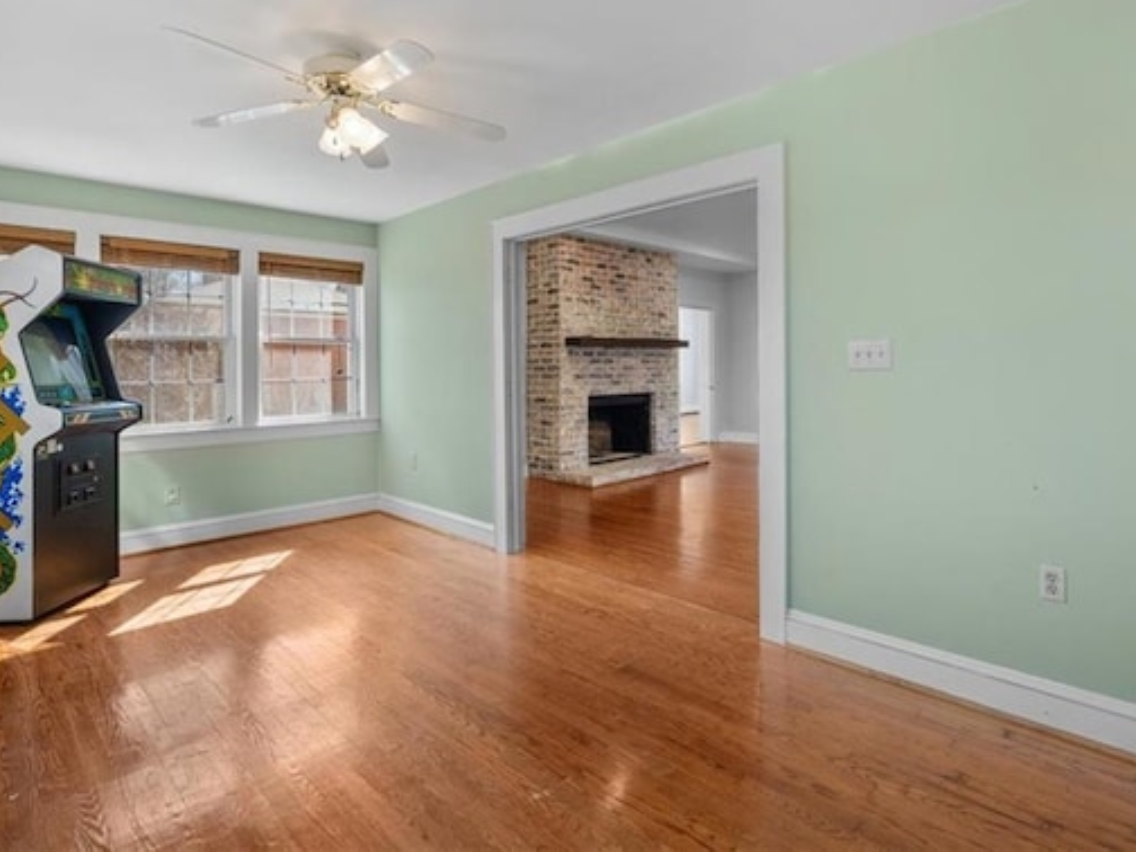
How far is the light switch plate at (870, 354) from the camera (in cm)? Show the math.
Opposite edges: (847, 354), (892, 354)
Physical size ≈ 17.8 cm
Size in the image = 892 - 847 = 45 px
Focal length ≈ 670 px
Distance from the camera = focal length * physical size / size in the image = 670 * 17.8 / 45 = 265.0 cm
